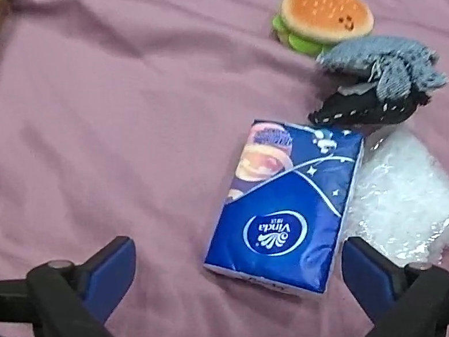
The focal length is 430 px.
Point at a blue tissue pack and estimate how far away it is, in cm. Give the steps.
Pixel: (282, 204)
Opposite edges: (230, 188), (343, 218)
Size in pixels = √((343 - 230)² + (218 - 188)²) = 117 px
Real size ≈ 4.8 cm
Distance from the camera = focal length × real size / size in pixels = 430 × 4.8 / 117 = 17.6 cm
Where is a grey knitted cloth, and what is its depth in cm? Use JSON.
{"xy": [382, 60], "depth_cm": 18.6}
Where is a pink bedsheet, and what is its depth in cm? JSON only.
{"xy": [140, 0], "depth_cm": 25.2}
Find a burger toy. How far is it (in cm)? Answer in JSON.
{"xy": [326, 11], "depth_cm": 23.3}
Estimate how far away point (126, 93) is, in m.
0.220
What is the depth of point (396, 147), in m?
0.199
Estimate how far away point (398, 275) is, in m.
0.103
